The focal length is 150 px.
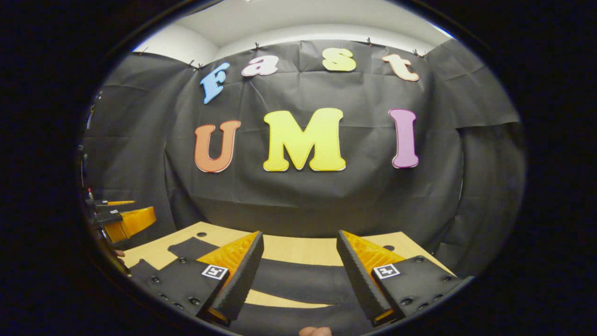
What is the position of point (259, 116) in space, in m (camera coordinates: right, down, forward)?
(-0.196, -0.291, 0.711)

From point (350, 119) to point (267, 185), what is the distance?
50.9cm

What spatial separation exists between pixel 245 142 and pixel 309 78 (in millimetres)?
502

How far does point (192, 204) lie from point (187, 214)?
122 mm

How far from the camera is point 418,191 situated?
23.08 inches

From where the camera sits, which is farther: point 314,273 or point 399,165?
point 399,165

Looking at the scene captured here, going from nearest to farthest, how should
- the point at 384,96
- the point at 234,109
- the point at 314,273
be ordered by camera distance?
the point at 314,273
the point at 384,96
the point at 234,109

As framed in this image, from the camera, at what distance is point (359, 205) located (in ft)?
2.06

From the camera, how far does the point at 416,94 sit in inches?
22.40

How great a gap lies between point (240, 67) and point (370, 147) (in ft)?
3.12

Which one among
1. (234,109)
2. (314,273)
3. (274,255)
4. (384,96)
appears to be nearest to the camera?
(314,273)

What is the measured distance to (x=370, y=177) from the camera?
24.12 inches

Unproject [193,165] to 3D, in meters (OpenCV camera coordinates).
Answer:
(-0.625, -0.019, 0.755)

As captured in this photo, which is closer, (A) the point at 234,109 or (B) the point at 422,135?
(B) the point at 422,135

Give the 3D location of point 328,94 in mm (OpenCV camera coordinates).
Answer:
(143, -405, 656)

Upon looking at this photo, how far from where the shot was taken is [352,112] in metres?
0.64

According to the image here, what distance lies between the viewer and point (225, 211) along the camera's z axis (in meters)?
0.73

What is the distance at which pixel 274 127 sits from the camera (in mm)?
692

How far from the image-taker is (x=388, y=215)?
2.017 feet

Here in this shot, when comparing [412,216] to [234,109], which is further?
[234,109]

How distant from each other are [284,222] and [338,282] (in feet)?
1.40

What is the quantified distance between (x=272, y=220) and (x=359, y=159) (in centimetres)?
51.8

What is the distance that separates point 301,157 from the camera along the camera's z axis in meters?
0.67
